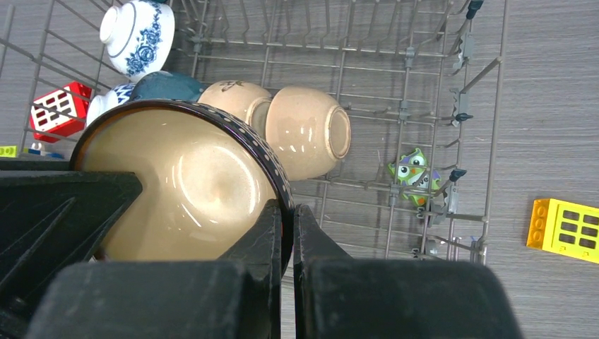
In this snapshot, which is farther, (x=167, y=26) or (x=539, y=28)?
(x=539, y=28)

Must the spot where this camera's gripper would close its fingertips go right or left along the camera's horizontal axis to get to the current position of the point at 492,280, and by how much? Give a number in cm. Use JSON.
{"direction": "right", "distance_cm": 2.5}

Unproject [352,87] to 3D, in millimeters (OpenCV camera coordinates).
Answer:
(85, -127, 453)

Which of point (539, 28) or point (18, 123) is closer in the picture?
point (539, 28)

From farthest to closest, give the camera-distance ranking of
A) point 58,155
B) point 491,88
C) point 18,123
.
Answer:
1. point 18,123
2. point 58,155
3. point 491,88

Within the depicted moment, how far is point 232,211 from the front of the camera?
186 mm

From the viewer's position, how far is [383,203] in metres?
0.428

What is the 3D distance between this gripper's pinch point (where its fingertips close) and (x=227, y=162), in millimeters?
52

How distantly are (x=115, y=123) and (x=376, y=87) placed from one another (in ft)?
1.259

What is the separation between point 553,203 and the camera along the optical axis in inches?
14.51

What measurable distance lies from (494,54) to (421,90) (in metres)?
0.115

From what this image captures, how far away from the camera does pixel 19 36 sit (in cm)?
54.7

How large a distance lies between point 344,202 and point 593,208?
0.969ft

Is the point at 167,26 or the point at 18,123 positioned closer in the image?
the point at 167,26

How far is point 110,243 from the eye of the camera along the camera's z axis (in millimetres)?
164

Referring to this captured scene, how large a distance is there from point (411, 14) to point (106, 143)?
1.513 ft

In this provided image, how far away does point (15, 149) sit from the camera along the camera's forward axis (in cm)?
44.3

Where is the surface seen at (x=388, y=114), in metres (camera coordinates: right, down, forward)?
(0.133, -0.085, 0.441)

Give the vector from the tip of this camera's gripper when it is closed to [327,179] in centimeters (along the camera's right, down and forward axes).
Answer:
(4.8, -0.9, 29.1)

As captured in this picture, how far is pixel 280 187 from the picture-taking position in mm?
125

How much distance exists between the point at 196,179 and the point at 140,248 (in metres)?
0.049

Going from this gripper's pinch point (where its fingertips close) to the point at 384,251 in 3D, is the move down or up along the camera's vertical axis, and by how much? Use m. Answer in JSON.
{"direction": "down", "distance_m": 0.089}

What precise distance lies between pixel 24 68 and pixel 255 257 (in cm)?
68.8

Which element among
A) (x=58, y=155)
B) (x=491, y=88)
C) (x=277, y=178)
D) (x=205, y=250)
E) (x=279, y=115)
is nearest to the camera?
(x=277, y=178)

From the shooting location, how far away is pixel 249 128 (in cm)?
13.4

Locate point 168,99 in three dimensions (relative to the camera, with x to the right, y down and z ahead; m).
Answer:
(-0.053, -0.030, 0.126)

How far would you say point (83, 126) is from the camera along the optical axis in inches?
19.61
